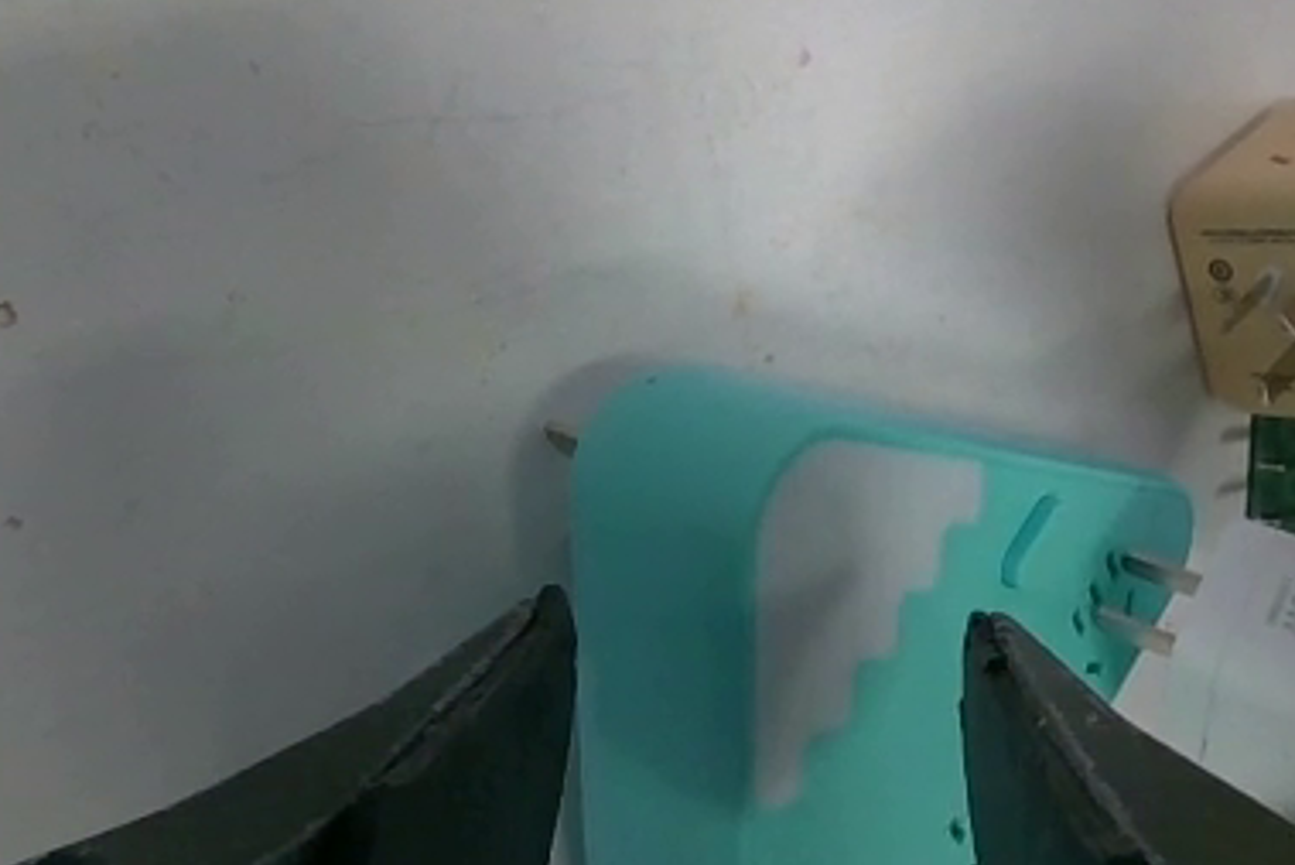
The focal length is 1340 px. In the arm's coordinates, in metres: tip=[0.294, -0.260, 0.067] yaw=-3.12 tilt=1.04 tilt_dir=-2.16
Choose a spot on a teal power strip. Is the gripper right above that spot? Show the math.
Teal power strip: pixel (791, 552)
Where the gripper would land: (685, 616)
Error right in the image: about 0.010 m
Error up in the image: about 0.007 m
Image right, in the arm's axes = (cos(yaw), sin(yaw)) = (cos(-3.12), sin(-3.12)) = (-1.000, -0.022)
Image up, in the arm's axes = (-sin(yaw), cos(yaw)) = (0.022, -1.000)
Move = error right * image right + error up * image up = 0.010 * (-1.000, -0.022) + 0.007 * (0.022, -1.000) = (-0.010, -0.007) m
Goal = tip + move = (0.294, -0.260) + (-0.010, -0.007) = (0.284, -0.267) m
Length of the move = sqrt((-0.010)^2 + (-0.007)^2) = 0.012 m
Lined up (within 0.02 m)? 0.012 < 0.02, so yes
